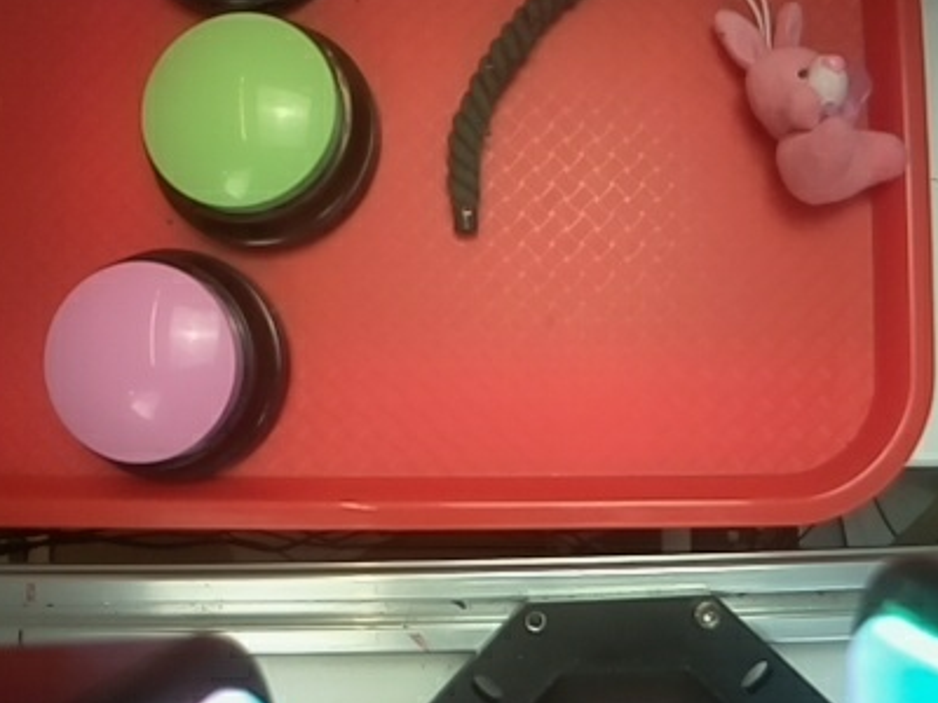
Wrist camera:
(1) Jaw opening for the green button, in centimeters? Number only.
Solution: 6.9
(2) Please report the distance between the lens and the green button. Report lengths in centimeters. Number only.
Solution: 26.4
